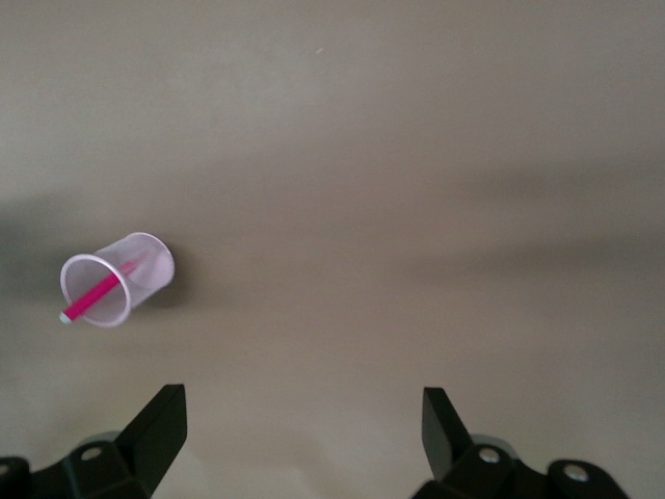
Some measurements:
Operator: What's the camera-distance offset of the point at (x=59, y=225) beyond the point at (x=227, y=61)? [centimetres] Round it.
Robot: Roughly 12cm farther from the camera.
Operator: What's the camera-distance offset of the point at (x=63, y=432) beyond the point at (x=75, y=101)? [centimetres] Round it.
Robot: Roughly 21cm farther from the camera.
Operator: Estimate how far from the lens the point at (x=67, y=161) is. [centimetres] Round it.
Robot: Somewhere near 52cm.
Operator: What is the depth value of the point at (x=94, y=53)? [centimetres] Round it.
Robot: Estimated at 46cm.
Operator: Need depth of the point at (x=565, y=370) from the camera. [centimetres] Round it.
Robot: The point at (x=565, y=370) sits about 48cm away.
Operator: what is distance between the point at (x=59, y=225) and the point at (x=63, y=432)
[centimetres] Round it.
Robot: About 40cm apart.
